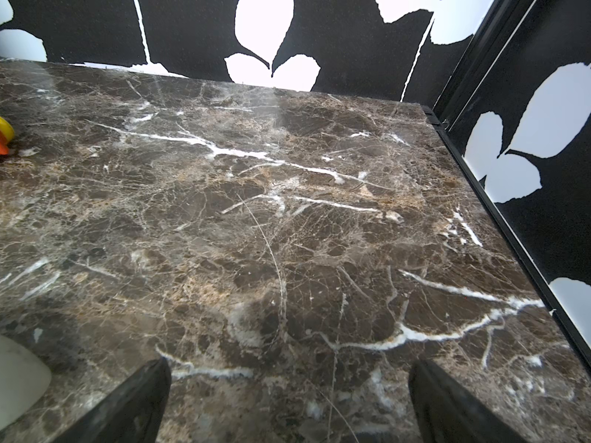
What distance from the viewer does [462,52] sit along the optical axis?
1.253ft

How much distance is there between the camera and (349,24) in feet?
1.136

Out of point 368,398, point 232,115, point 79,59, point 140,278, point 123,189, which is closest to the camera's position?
point 368,398

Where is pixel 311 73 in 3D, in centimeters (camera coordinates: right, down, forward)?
(2.4, -21.2, 38.9)

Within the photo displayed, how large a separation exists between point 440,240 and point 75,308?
0.287m

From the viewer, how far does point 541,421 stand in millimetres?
155

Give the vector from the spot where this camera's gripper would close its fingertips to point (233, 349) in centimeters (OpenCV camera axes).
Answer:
(-3.5, 2.1, 5.6)

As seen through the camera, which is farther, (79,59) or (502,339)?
(79,59)

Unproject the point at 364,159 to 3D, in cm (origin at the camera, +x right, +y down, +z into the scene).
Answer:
(7.9, -6.6, 29.0)

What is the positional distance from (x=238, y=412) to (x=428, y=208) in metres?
0.233

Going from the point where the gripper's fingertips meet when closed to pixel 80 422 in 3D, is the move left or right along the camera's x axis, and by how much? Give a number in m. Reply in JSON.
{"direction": "left", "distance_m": 0.053}

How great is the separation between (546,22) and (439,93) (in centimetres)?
13.1

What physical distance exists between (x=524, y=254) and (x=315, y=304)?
226 mm

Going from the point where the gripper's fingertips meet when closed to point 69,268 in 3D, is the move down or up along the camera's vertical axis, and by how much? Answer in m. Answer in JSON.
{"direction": "up", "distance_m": 0.022}

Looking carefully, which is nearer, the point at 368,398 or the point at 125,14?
the point at 368,398

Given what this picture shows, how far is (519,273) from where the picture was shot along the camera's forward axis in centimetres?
22.3

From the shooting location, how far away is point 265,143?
28.2 centimetres

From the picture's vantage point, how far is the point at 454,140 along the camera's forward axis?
0.433 metres

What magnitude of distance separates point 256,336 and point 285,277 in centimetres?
4.5

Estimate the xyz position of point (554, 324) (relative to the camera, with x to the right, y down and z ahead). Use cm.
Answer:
(20.1, 7.5, 19.8)

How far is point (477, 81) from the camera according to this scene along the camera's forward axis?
0.387m

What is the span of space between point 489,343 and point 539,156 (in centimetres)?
24.3

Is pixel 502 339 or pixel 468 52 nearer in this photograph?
pixel 502 339

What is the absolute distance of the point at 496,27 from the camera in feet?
1.127

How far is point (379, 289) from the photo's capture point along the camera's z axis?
192 mm

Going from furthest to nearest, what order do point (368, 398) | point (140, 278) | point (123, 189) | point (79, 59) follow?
point (79, 59)
point (123, 189)
point (140, 278)
point (368, 398)

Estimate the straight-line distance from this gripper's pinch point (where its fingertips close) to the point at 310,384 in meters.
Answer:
0.064
